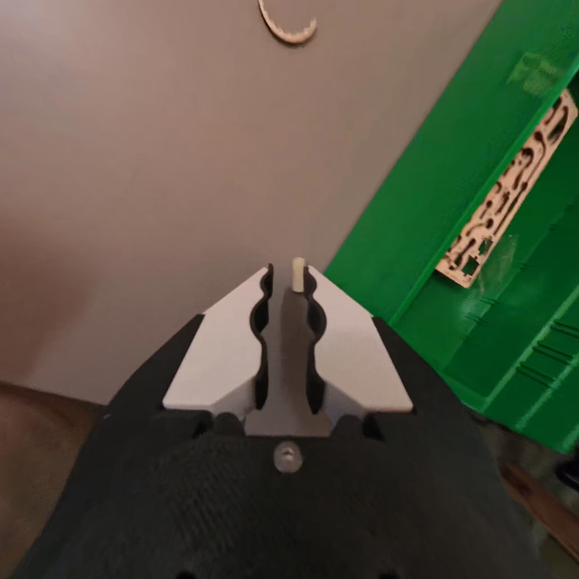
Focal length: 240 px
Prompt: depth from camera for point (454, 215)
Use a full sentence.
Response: The picture puts point (454, 215) at a depth of 10.1 cm.

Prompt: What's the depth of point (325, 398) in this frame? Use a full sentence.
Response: Looking through the camera, point (325, 398) is about 7.4 cm away.

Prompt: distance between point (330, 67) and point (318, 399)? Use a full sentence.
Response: The segment joining point (330, 67) and point (318, 399) has a length of 19.7 cm.

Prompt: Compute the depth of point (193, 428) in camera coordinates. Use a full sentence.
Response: The camera depth at point (193, 428) is 5.9 cm.

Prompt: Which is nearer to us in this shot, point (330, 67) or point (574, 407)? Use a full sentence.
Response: For point (330, 67) versus point (574, 407), closer to the camera is point (330, 67).

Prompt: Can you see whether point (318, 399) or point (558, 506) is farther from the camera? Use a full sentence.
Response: Of point (318, 399) and point (558, 506), the one sitting further away is point (558, 506).

